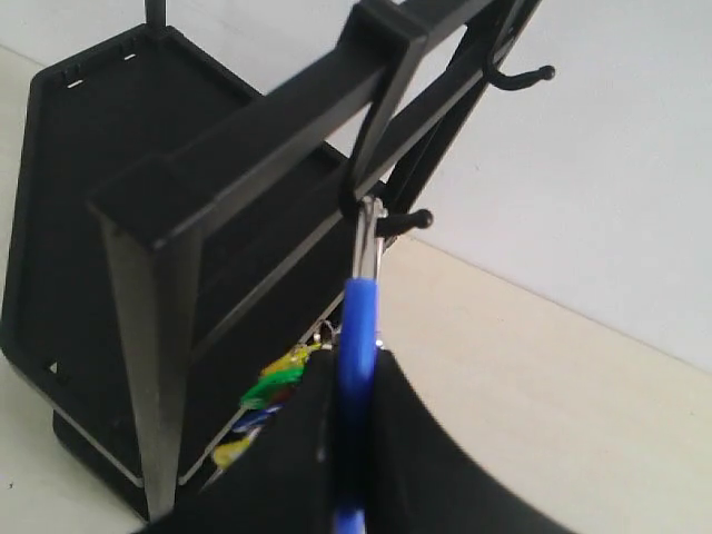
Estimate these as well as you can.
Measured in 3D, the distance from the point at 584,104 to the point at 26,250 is 15.3 inches.
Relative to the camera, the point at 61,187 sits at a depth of 12.8 inches.
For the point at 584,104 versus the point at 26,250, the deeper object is the point at 584,104.
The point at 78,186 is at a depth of 12.9 inches.
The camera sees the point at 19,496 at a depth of 15.0 inches.
